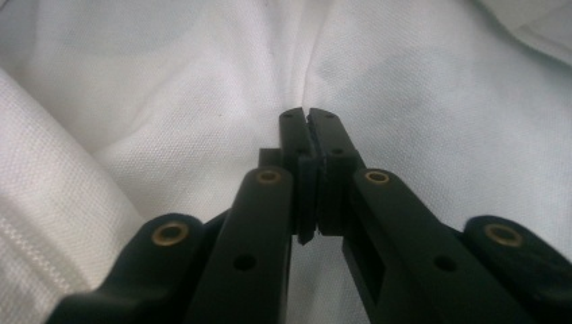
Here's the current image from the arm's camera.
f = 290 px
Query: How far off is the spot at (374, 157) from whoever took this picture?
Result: 12.3 centimeters, roughly.
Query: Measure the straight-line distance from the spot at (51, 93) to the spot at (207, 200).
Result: Straight line: 8.0 centimeters.
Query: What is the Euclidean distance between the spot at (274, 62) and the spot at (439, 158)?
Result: About 8.5 centimeters.
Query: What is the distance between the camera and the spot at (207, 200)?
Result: The depth is 12.0 centimeters.
